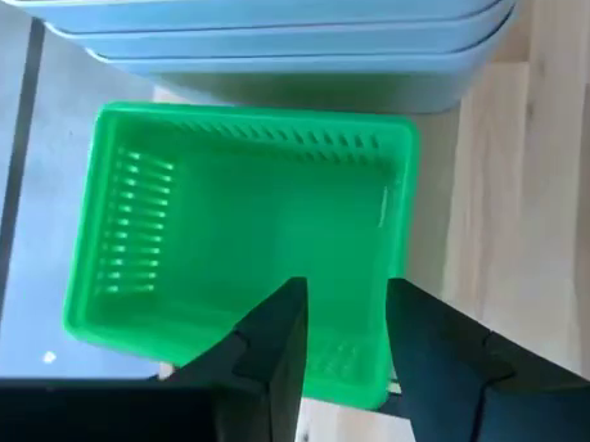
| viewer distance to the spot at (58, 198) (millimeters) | 1527 |
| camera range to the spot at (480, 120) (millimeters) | 360 |
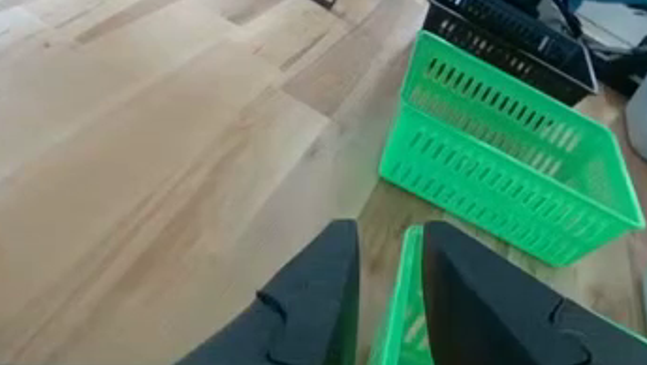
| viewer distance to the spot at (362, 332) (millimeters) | 272 |
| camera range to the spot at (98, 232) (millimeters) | 255 |
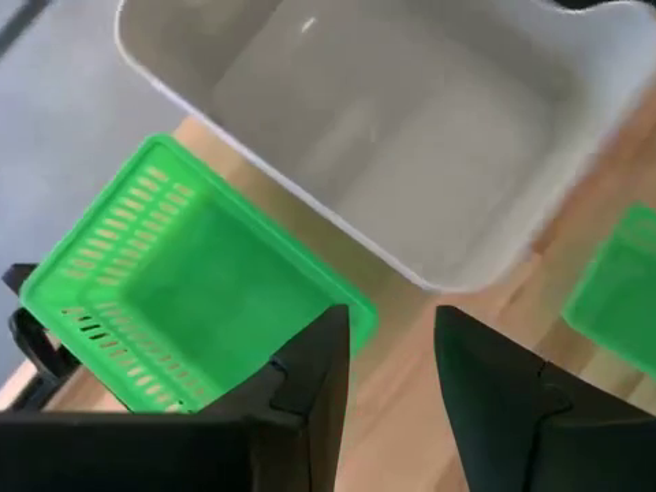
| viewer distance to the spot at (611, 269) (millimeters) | 378 |
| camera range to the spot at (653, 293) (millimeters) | 370 |
